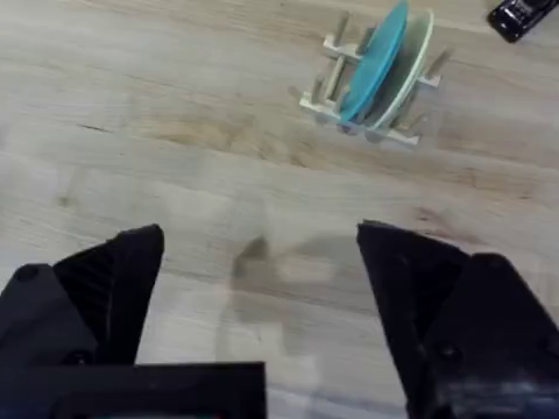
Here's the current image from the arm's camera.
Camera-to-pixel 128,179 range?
Its depth is about 0.444 m.

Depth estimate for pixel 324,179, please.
About 0.447 m.

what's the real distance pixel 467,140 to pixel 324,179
Just about 0.155 m.

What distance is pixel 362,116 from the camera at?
About 0.408 m from the camera.

